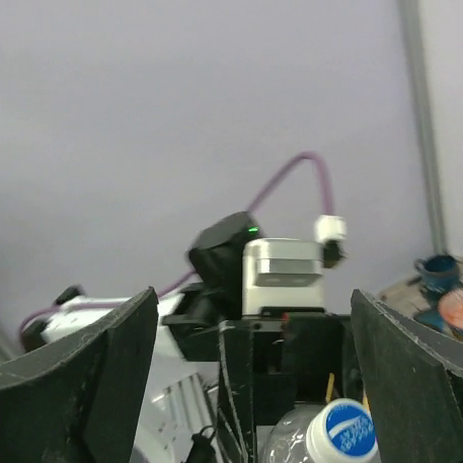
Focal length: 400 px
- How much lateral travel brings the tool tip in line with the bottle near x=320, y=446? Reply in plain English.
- 3.0 cm to the right, more or less.
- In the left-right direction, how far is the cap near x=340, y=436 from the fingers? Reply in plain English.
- It comes to 3.9 cm to the right.
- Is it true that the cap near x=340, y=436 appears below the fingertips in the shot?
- Yes.
